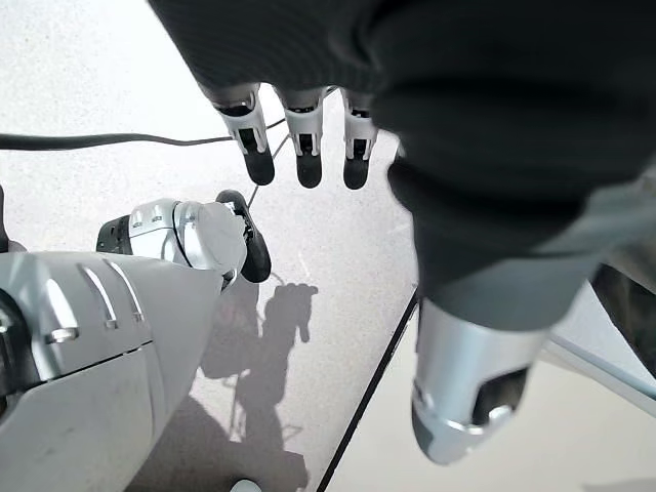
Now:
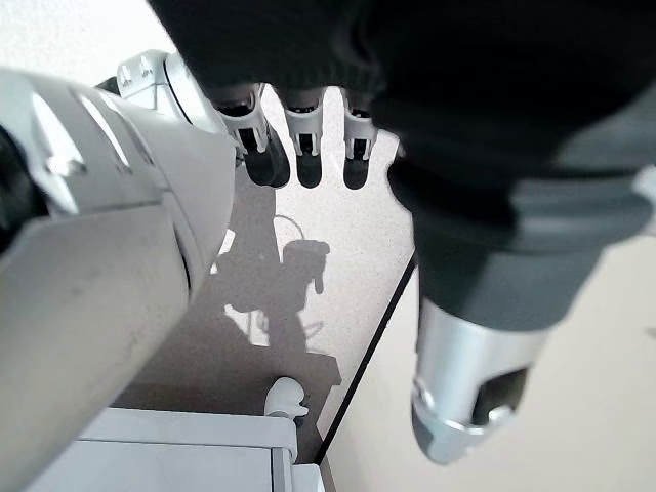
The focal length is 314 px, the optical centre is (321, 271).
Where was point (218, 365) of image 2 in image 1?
[174, 462]
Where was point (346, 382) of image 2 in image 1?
[313, 487]
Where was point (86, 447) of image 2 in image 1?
out of view
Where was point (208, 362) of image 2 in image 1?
[163, 458]
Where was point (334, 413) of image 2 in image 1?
out of view
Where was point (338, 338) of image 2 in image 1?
[307, 437]
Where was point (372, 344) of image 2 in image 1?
[342, 444]
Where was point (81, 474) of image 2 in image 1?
out of view
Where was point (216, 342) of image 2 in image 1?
[175, 436]
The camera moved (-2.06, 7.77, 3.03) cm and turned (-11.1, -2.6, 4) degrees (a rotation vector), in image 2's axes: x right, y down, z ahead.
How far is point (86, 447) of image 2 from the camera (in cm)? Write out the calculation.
Same point in image 1: out of view, so can't triangulate
Estimated depth ≈ 56.7 cm
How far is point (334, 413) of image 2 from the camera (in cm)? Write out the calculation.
Same point in image 1: out of view, so can't triangulate
Estimated depth ≈ 92.3 cm
